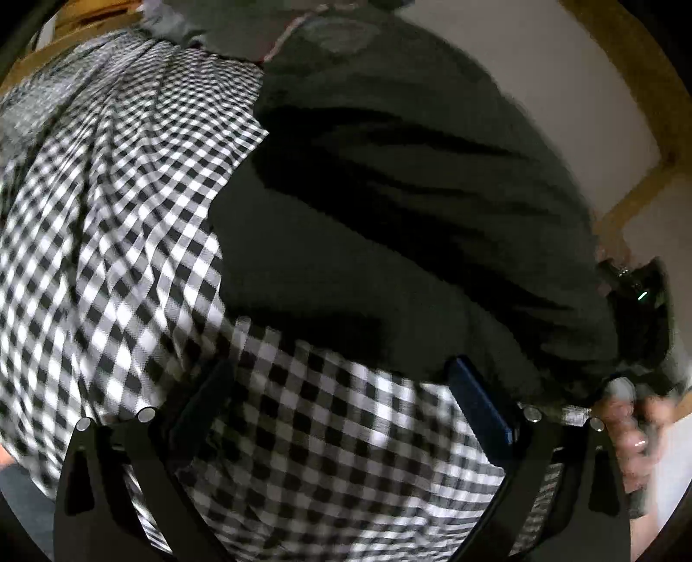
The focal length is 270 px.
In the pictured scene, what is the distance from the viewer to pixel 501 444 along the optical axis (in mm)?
61

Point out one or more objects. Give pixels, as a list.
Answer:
- large dark garment [411,207]
- grey duvet [207,30]
- black-and-white checked bedsheet [108,259]

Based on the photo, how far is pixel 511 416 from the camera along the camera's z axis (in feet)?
0.216

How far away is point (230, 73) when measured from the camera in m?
0.254

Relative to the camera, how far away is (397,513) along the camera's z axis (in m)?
0.084

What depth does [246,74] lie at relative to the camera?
27.1 cm
